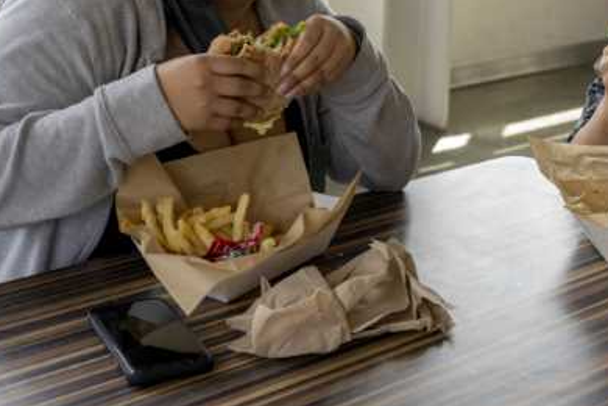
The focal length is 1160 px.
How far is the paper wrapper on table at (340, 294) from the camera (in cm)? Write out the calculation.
Opposite edges: (229, 345), (448, 305)
Physical size across the line of sight ≈ 22.9 cm
Size in the image = √((448 − 229)² + (345 − 305)²) = 223 px
Distance from the camera = focal length × physical size ÷ size in the image = 1160 × 22.9 ÷ 223 = 119.1 cm
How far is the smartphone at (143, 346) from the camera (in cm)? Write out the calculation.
Opposite edges: (89, 311), (212, 366)
Physical size across the line of sight ≈ 13.1 cm
Size in the image = √((212 − 89)² + (366 − 311)²) = 135 px
Distance from the camera = focal length × physical size ÷ size in the image = 1160 × 13.1 ÷ 135 = 112.6 cm
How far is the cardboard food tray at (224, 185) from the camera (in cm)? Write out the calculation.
Opposite edges: (162, 286), (355, 186)
Physical size across the line of sight ≈ 25.6 cm
Size in the image = √((355 − 162)² + (286 − 186)²) = 217 px
Distance from the camera = focal length × physical size ÷ size in the image = 1160 × 25.6 ÷ 217 = 136.8 cm
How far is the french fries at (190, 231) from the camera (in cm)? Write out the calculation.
Opposite edges: (124, 233), (271, 226)
Physical size across the line of sight ≈ 16.7 cm
Size in the image = √((271 − 124)² + (233 − 226)²) = 147 px
Distance from the camera = focal length × physical size ÷ size in the image = 1160 × 16.7 ÷ 147 = 131.8 cm
